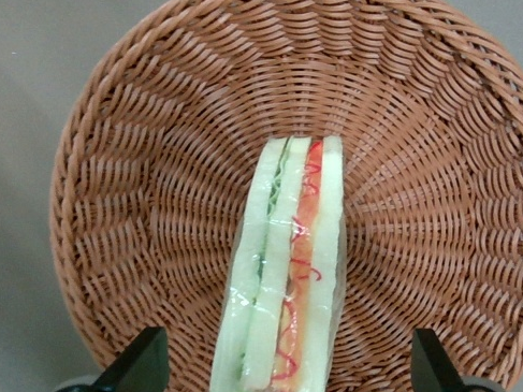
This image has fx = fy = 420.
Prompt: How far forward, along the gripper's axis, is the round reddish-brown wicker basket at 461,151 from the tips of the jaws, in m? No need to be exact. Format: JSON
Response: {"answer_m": 0.11}

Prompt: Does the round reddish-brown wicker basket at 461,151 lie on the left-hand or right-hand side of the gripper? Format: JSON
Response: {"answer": "right"}

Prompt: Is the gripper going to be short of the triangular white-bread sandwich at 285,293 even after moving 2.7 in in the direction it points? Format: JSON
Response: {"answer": false}

